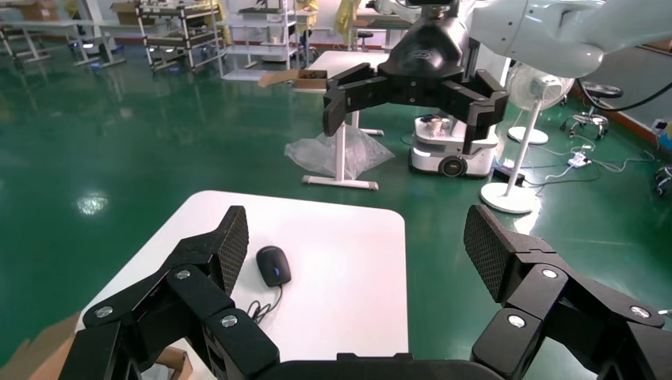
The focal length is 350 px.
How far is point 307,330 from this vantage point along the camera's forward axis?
0.521 metres

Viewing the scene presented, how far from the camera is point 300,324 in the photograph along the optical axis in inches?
20.84
